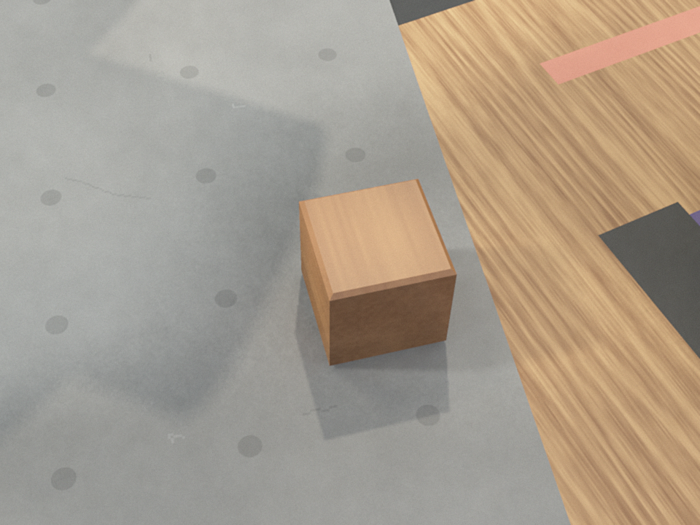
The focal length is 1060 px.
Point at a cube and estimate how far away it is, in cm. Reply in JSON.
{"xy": [375, 270], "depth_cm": 27.9}
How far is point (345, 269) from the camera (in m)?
0.279
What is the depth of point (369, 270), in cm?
27.9
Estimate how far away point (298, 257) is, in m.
0.325
